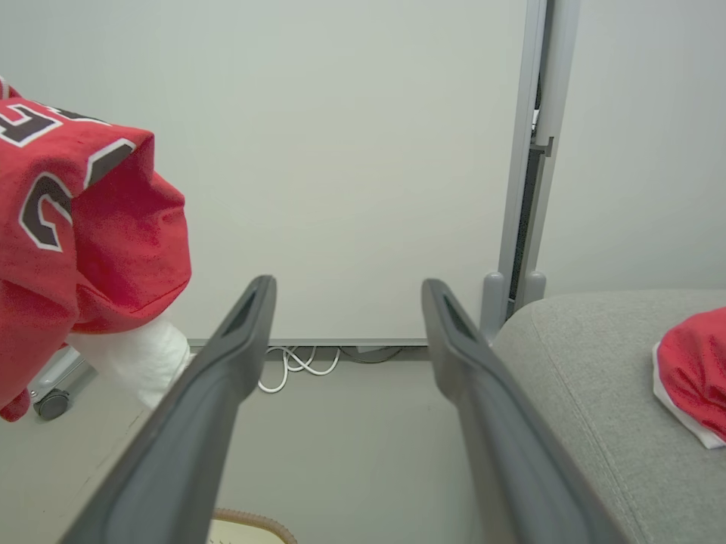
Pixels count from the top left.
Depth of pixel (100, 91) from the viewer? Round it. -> 63 cm
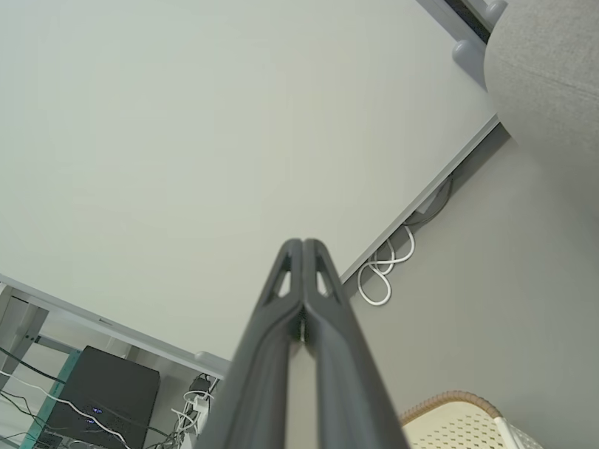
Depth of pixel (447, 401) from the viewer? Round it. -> 41 cm
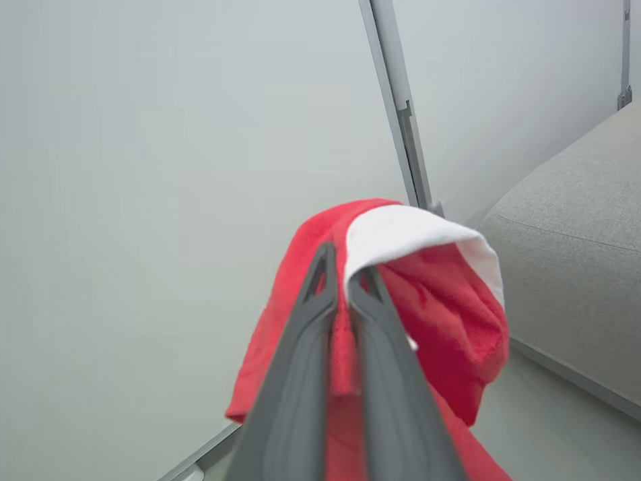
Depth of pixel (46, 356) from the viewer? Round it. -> 50 cm
